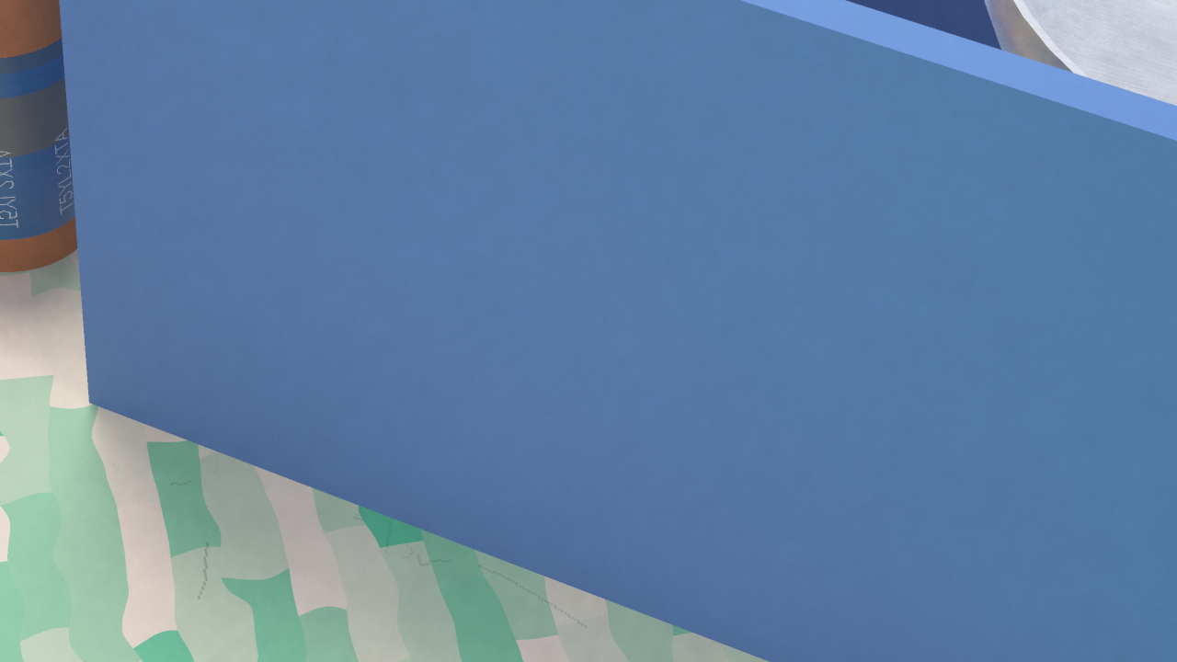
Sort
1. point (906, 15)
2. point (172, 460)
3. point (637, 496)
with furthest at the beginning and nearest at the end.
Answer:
point (906, 15), point (172, 460), point (637, 496)

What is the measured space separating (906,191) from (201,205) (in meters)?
0.202

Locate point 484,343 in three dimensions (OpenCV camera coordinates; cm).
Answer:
(-2.9, 0.3, 49.9)

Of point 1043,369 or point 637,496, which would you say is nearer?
point 1043,369

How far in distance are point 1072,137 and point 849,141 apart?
2.00 inches

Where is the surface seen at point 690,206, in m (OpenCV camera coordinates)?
(0.025, -0.031, 0.443)

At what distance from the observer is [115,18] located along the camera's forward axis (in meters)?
0.470

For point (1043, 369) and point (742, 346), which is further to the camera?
point (742, 346)

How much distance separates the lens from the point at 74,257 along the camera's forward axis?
627 mm

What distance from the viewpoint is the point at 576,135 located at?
1.448ft

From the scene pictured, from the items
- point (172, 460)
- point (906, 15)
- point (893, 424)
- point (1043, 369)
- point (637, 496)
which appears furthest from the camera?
point (906, 15)

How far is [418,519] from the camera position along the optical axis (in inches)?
22.00

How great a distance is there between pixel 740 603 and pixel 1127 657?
11.1 centimetres

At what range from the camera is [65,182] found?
1.986 feet

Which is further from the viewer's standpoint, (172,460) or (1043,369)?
(172,460)

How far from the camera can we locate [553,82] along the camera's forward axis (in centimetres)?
43.4

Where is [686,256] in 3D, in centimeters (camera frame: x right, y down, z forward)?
(2.5, -1.9, 45.4)

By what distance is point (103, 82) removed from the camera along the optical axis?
19.13 inches

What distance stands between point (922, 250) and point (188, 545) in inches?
9.78

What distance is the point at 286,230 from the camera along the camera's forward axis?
498 millimetres

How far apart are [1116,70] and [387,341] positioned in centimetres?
24.4

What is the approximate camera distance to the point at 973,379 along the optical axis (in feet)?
1.466

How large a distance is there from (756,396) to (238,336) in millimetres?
161
